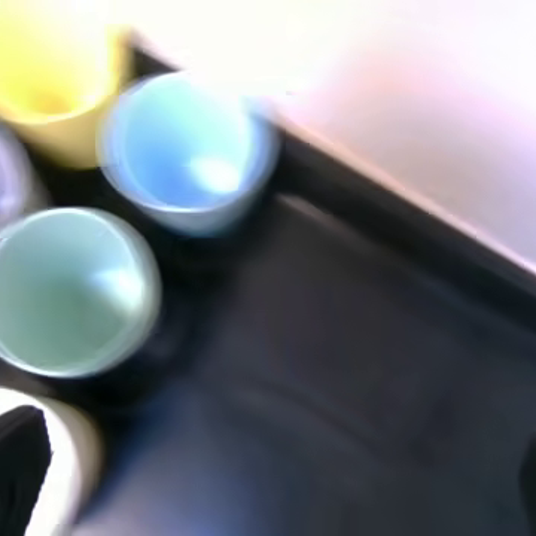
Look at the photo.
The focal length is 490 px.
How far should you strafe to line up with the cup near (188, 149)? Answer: left: 2.1 in
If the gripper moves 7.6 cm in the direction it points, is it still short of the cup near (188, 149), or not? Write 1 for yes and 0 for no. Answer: 1
